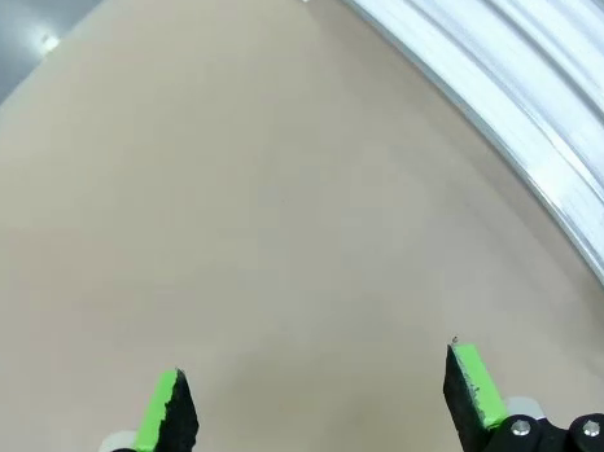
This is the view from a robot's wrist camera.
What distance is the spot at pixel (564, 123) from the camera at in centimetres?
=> Roughly 25.2 centimeters.
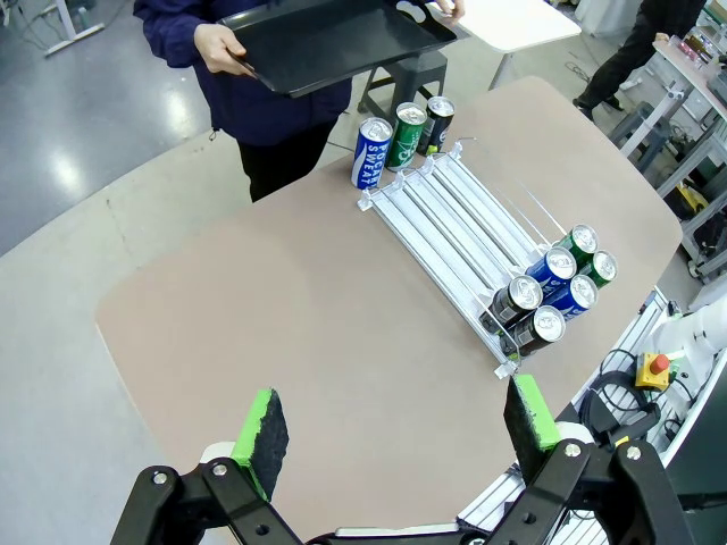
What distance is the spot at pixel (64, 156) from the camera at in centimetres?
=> Roughly 164.7 centimeters.
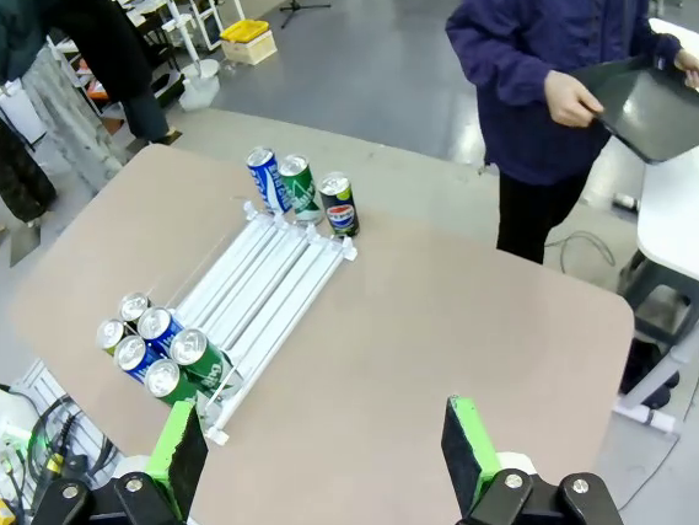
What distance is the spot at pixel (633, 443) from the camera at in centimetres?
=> Roughly 123.7 centimeters.
